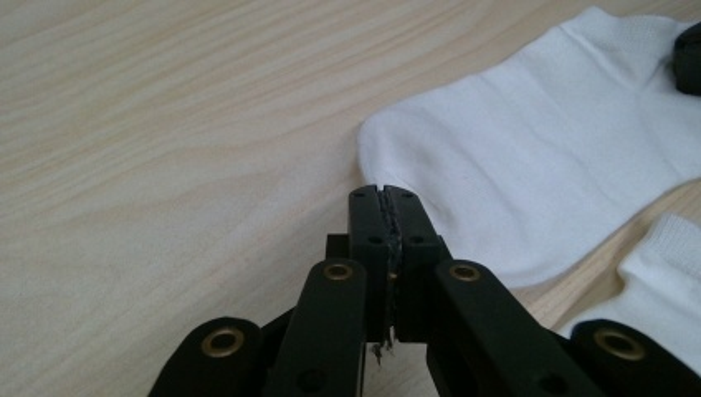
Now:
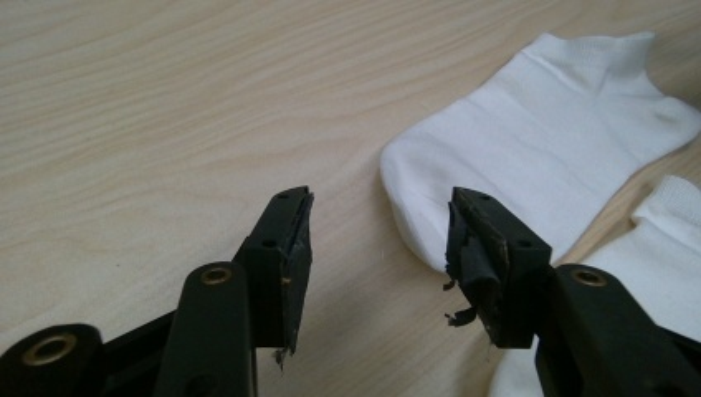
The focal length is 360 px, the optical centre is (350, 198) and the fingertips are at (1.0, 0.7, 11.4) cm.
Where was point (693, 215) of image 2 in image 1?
[696, 267]
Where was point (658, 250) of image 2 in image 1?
[649, 323]
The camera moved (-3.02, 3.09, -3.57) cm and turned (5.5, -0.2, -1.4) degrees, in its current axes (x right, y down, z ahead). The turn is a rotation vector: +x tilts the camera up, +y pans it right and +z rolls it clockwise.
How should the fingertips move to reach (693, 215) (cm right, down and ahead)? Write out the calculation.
Match in image 1: (696, 267)
Lens distortion: small
Corrected for the turn = (696, 267) rotated by (-5.5, 0.2, 1.4) degrees = (705, 313)
Disparity in y = 313 − 215 = 98 px
Pixels from centre = 313 − 198 = 115 px
Depth = (focal length × move down − pixels from centre × move ahead) / disparity = (360 × 3.09 − 115 × (-3.57)) / 98 = (1112.4 − (-410.55)) / 98 = 1522.95 / 98 = 15.5 cm
Right of the camera = (x − centre x) × depth / focal length = (693 − 350) × 15.5 / 360 = 14.8 cm
Down from the camera = (y − centre y) × depth / focal length = (215 − 198) × 15.5 / 360 = 0.7 cm
Offset = (right, down, depth) − fingertips = (14.8, 0.7, 15.5) − (1.0, 0.7, 11.4) = (13.8, 0.0, 4.1) cm
Is that point where the fingertips would close? no
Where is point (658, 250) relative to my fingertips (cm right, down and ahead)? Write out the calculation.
Match in image 1: (649, 323)
Lens distortion: small
Corrected for the turn = (649, 323) rotated by (-5.5, 0.2, 1.4) degrees = (660, 371)
Disparity in y = 371 − 250 = 121 px
Pixels from centre = 371 − 198 = 173 px
Depth = (focal length × move down − pixels from centre × move ahead) / disparity = (360 × 3.09 − 173 × (-3.57)) / 121 = (1112.4 − (-617.61)) / 121 = 1730.01 / 121 = 14.3 cm
Right of the camera ≈ 12.4 cm
Down from the camera ≈ 2.1 cm
Offset = (right, down, depth) − fingertips = (12.4, 2.1, 14.3) − (1.0, 0.7, 11.4) = (11.4, 1.4, 2.9) cm
Is that point where the fingertips would close? no
